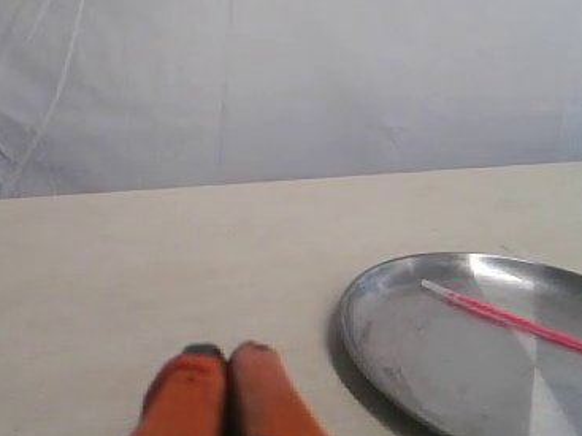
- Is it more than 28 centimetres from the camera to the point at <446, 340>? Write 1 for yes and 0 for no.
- 1
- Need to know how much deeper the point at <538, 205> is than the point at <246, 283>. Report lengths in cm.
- 23.1 centimetres.
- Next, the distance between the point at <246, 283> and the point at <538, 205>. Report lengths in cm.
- 37.3 centimetres.
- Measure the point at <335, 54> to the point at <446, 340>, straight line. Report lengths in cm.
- 43.1 centimetres.
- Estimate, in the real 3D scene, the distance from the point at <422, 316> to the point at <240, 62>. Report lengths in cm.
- 39.4 centimetres.
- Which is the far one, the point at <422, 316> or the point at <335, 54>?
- The point at <335, 54>.
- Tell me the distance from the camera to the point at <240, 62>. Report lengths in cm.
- 85.3 centimetres.
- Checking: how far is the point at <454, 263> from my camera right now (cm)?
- 63.9 centimetres.
